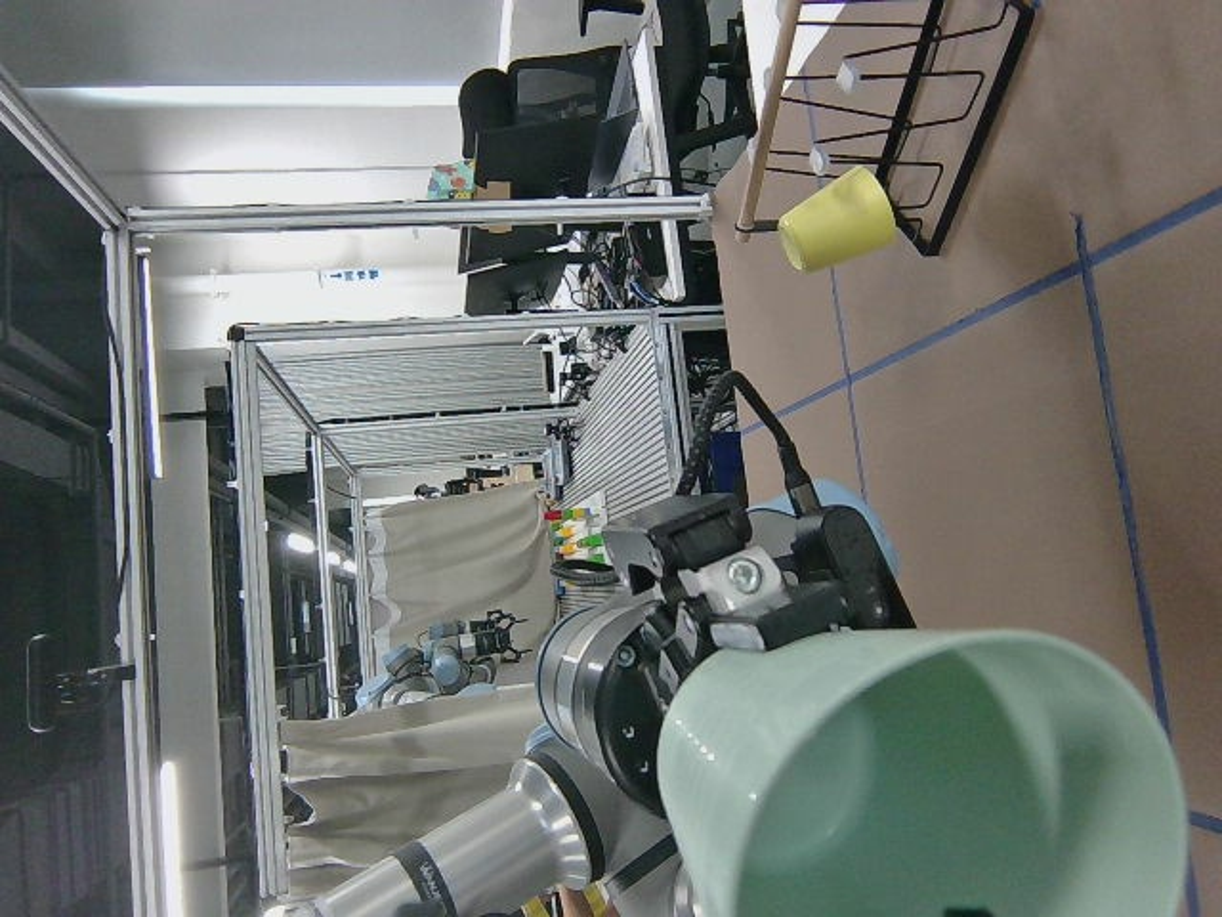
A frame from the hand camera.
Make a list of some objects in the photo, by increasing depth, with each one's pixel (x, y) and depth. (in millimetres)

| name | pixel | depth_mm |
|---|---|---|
| yellow cup | [852, 216] | 765 |
| black wire dish rack | [911, 92] | 854 |
| beige curtain | [375, 782] | 1878 |
| black computer monitor | [541, 159] | 2391 |

